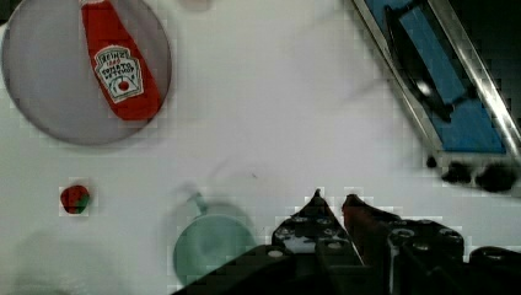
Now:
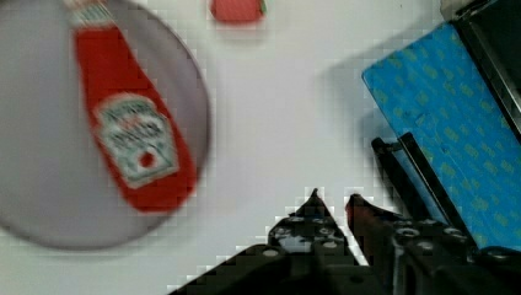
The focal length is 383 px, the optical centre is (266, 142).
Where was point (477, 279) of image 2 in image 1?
on the gripper
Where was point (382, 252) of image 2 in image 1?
on the gripper
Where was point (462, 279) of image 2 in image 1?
on the gripper
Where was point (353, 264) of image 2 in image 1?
on the gripper
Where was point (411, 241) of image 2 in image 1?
on the gripper
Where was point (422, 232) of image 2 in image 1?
on the gripper
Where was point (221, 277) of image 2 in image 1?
on the gripper
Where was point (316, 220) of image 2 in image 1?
on the gripper
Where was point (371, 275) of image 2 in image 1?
on the gripper
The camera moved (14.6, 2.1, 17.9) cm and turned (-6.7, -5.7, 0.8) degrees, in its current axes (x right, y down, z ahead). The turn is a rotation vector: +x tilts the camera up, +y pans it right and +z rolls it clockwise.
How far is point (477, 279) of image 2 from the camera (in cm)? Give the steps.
Same point in image 1: it moves with the camera, so can't triangulate
Estimated depth ≈ 8.6 cm
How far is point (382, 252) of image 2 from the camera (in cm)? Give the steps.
Same point in image 1: it moves with the camera, so can't triangulate
Estimated depth ≈ 12.5 cm
